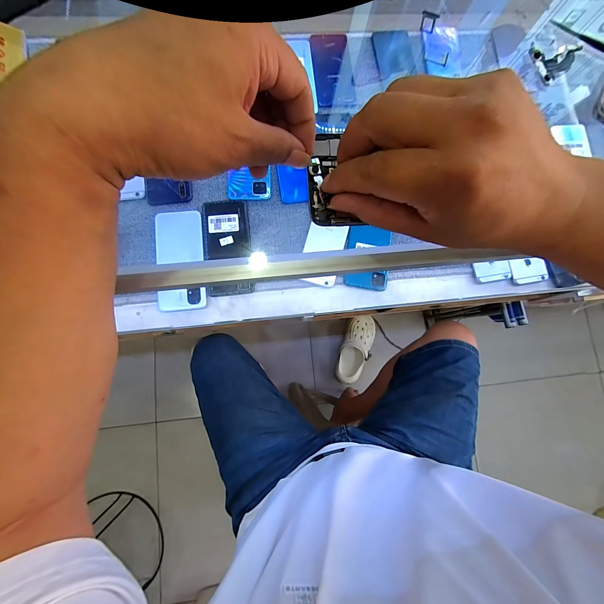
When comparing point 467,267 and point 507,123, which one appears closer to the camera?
point 507,123

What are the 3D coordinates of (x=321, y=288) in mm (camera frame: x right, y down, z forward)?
(33, -22, 478)

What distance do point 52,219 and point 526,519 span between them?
0.368 metres

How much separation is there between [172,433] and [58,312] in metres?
1.068

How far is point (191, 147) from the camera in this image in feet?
0.445

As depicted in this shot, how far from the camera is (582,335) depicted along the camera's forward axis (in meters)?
1.132

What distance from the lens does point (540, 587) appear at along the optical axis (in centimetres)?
17.2

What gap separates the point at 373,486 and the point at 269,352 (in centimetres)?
82.2

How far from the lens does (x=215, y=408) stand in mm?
567

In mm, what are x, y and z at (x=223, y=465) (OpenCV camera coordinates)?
(-150, 313, 538)

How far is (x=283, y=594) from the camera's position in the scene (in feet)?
0.635

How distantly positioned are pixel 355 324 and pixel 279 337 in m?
0.301

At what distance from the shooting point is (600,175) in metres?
0.158

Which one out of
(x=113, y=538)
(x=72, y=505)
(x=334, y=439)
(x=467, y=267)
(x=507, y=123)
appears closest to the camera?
(x=507, y=123)

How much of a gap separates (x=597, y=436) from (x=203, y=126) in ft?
5.738

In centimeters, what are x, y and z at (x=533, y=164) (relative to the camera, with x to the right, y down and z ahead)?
(11.6, -6.9, 14.1)

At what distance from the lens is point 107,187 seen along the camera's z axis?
13.6 cm

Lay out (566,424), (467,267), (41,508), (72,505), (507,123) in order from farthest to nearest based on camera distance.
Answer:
(566,424) > (467,267) > (72,505) > (41,508) > (507,123)

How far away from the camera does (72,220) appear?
131 millimetres

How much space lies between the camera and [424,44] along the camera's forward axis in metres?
0.546

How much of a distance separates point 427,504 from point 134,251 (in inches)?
20.51

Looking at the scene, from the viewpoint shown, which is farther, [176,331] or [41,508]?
[176,331]

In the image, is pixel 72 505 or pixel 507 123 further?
pixel 72 505
